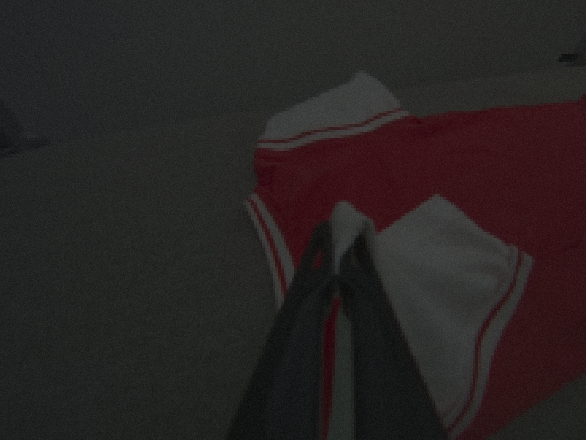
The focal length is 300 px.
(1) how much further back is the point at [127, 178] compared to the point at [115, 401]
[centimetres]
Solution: 10.6
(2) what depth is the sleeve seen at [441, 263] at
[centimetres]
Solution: 13.7
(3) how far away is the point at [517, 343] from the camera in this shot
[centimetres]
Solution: 15.9
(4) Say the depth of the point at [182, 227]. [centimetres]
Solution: 22.6
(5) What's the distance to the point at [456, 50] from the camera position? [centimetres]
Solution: 56.5
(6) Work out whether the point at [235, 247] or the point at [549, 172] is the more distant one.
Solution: point at [549, 172]
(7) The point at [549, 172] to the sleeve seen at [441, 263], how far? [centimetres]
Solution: 20.7
